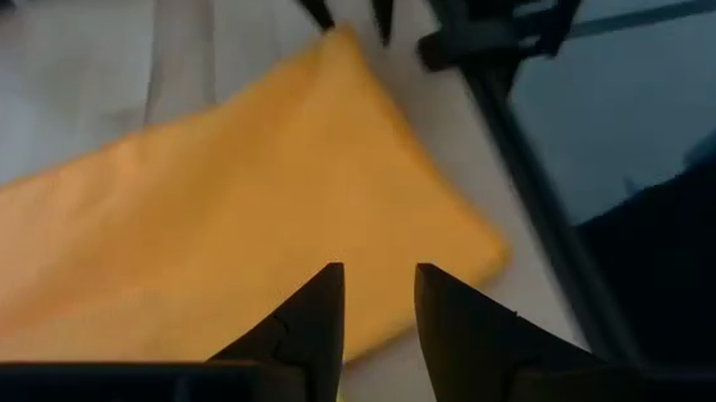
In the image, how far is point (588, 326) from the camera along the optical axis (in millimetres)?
174

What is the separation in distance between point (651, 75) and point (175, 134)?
1.509m

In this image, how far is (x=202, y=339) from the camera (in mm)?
184

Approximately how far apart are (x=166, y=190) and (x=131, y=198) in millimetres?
20

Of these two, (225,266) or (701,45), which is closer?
(225,266)

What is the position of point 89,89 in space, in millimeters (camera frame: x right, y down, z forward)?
(-181, -75, 276)

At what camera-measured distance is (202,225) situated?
8.43 inches

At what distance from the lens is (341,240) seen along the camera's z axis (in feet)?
0.670

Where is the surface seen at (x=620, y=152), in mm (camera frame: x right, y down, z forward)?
(720, -134, 1157)

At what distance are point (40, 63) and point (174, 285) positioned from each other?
21.9 centimetres

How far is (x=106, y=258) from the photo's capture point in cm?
20.8

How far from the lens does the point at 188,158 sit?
23.7 centimetres

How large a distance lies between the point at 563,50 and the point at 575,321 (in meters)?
1.443

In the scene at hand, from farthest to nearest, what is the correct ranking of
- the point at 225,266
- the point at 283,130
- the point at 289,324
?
the point at 283,130, the point at 225,266, the point at 289,324

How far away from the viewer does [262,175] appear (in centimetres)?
22.7

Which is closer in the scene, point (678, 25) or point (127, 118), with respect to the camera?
point (127, 118)

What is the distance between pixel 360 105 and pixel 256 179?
0.074m

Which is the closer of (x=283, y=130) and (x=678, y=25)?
(x=283, y=130)

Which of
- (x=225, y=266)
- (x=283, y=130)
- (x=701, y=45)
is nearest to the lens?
(x=225, y=266)

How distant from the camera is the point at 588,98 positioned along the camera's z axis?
50.03 inches

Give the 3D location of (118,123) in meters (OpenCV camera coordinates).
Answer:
(-0.150, -0.048, 0.257)

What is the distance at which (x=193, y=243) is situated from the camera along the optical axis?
21.0 cm
